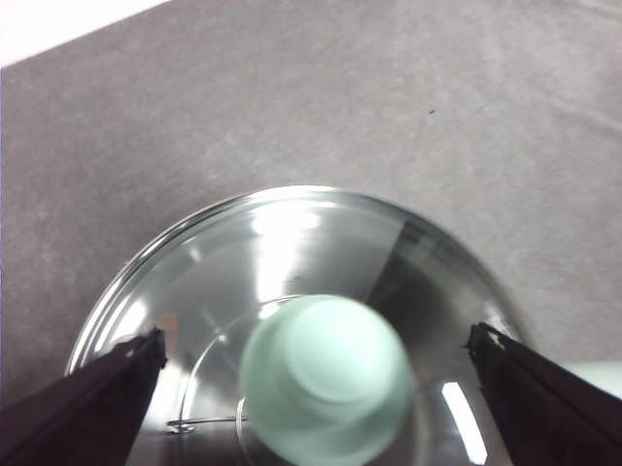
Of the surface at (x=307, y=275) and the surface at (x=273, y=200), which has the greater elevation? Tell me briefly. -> Of the surface at (x=307, y=275) and the surface at (x=273, y=200), the surface at (x=273, y=200) is higher.
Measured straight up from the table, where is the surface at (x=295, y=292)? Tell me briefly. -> The surface at (x=295, y=292) is 11.7 cm above the table.
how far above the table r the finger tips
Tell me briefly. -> The tool tip's height over the table is 17.4 cm.
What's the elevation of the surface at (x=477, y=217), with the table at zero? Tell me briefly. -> The surface at (x=477, y=217) is 0.0 cm above the table.
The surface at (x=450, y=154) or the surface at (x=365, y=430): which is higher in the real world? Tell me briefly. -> The one that's higher is the surface at (x=365, y=430).
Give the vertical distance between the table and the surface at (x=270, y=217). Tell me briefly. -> Measured up from the table, the surface at (x=270, y=217) is at 14.5 cm.
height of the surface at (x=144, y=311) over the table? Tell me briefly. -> Measured up from the table, the surface at (x=144, y=311) is at 14.3 cm.
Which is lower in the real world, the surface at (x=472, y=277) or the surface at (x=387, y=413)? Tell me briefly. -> Of the surface at (x=472, y=277) and the surface at (x=387, y=413), the surface at (x=472, y=277) is lower.
